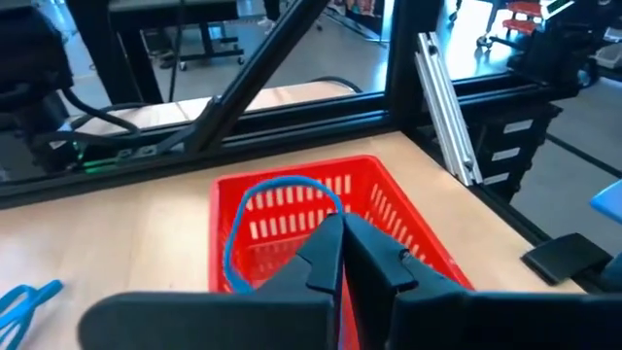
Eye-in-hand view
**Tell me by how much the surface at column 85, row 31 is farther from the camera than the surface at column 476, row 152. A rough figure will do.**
35 centimeters

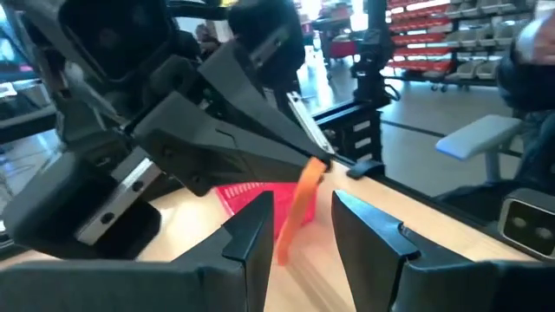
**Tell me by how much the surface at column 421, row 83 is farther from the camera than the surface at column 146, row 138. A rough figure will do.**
331 centimeters

